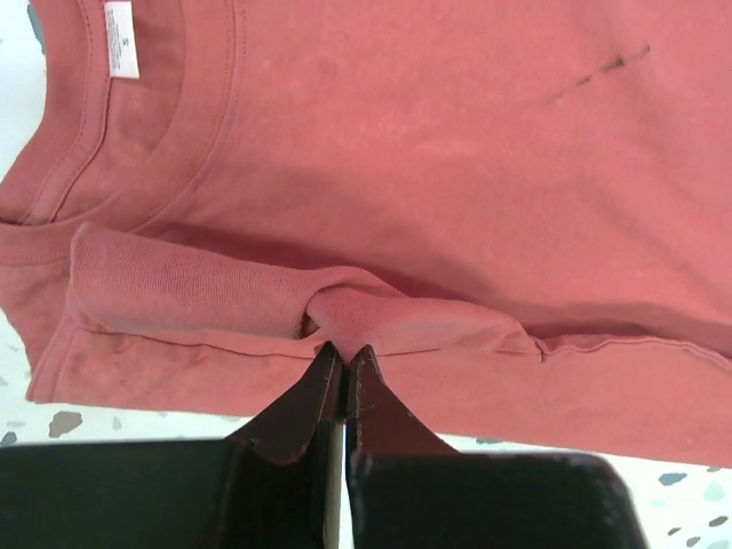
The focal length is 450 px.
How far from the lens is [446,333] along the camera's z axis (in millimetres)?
224

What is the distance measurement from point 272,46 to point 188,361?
0.158m

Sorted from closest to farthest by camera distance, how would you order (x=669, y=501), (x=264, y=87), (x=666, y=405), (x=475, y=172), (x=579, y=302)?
(x=264, y=87), (x=475, y=172), (x=579, y=302), (x=666, y=405), (x=669, y=501)

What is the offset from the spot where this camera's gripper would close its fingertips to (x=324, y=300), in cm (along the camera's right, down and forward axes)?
(-1.0, -1.6, 1.3)

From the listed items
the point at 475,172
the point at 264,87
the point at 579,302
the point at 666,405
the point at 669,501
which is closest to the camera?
the point at 264,87

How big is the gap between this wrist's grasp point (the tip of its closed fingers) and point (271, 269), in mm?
47

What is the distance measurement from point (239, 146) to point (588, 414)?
24.6 centimetres

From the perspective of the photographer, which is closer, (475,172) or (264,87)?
(264,87)

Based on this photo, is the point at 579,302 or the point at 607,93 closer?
the point at 607,93

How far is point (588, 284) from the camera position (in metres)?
0.241

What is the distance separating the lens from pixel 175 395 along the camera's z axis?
0.775ft

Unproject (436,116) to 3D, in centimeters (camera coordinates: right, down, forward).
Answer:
(2.9, -7.5, 20.6)

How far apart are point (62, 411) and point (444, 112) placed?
9.97 inches

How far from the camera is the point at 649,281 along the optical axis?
0.801 ft

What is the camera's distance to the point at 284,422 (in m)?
0.082

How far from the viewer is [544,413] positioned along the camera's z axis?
264mm

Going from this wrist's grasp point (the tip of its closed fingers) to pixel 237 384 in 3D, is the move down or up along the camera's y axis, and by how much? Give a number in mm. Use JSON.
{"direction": "down", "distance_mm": 32}

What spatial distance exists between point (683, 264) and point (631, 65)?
11.1 centimetres

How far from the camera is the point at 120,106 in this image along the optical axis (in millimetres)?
193

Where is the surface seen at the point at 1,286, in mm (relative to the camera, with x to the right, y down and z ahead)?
(-174, 4, 207)

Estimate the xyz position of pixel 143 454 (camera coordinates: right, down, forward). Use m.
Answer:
(-0.017, 0.013, 0.033)

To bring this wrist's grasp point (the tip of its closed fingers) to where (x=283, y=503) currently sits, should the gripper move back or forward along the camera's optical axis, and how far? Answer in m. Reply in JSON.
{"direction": "back", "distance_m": 0.099}

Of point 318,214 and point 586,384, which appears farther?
point 586,384

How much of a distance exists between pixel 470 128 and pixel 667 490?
0.278 metres

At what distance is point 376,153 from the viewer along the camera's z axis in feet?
0.688

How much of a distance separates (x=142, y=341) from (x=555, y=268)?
0.216 meters

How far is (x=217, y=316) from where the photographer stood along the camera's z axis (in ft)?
0.544
